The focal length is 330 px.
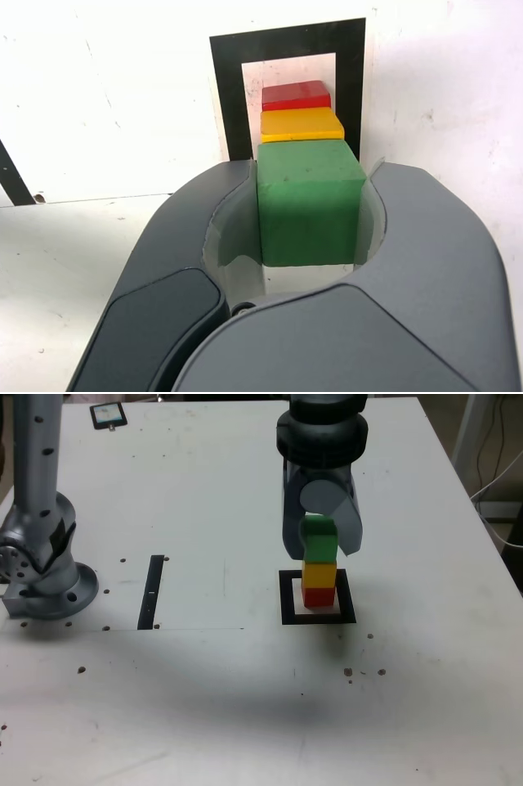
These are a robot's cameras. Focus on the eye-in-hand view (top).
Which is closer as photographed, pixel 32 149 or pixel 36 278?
pixel 32 149

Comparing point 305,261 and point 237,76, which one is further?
point 237,76

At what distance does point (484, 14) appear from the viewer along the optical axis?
7.88 inches

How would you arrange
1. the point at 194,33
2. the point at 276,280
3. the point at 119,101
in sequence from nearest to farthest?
the point at 194,33, the point at 119,101, the point at 276,280

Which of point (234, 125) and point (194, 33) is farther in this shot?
point (234, 125)

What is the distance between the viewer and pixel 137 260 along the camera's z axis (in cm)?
8.0

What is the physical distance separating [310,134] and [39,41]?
0.619 feet

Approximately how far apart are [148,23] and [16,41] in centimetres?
8.8

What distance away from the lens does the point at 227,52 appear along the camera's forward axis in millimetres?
211

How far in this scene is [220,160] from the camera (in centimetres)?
25.1

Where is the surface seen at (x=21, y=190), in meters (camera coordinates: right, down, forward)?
(-0.198, -0.004, 0.265)

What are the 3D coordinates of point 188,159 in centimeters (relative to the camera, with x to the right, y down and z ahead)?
(-5.6, -2.8, 25.0)

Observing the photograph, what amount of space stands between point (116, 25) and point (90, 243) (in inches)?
7.34

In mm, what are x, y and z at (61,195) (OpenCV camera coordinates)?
(-165, 0, 267)

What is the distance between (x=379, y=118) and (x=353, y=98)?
24 millimetres

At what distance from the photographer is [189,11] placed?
0.20 metres

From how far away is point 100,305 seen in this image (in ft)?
1.10

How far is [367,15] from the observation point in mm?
200

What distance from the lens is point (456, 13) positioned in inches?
7.86

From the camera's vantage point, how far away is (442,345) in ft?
0.17

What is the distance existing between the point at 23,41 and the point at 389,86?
0.24 m

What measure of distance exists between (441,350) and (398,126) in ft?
0.69

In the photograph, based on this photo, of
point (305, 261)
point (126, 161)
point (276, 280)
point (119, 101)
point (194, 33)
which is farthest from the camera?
point (276, 280)
